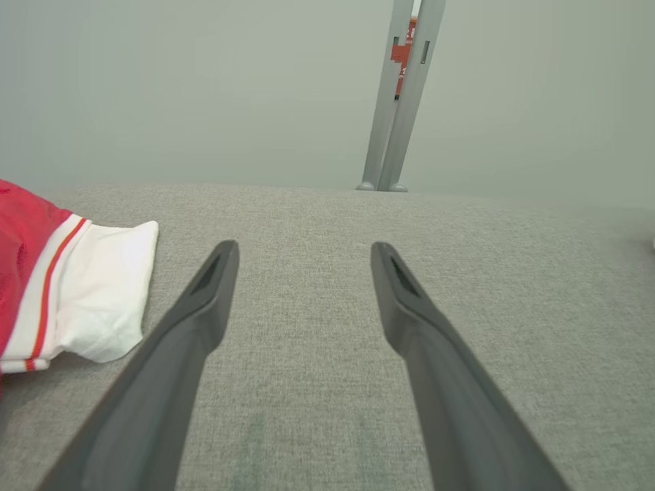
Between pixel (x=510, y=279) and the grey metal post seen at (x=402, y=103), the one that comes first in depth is pixel (x=510, y=279).
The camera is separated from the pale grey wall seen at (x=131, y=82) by 52 centimetres.
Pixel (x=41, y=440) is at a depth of 13 centimetres.
